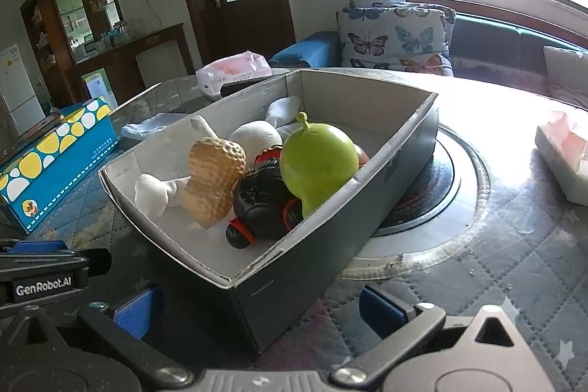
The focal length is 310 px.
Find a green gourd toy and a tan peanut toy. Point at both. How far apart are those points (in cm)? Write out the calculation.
Green gourd toy: pixel (316, 163), depth ≈ 16.6 cm
Tan peanut toy: pixel (212, 179), depth ≈ 22.3 cm
Difference across the image ≈ 6.7 cm
Depth difference = 22.3 − 16.6 = 5.7 cm
Distance = √(difference across the image² + depth difference²) = √(6.7² + 5.7²) = 8.8 cm
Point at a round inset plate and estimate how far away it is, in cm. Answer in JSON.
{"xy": [445, 208], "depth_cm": 22.7}
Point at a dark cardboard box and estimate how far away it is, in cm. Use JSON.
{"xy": [400, 175], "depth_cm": 21.1}
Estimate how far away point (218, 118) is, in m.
0.304
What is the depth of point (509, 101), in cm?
35.9
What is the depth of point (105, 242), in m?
0.273
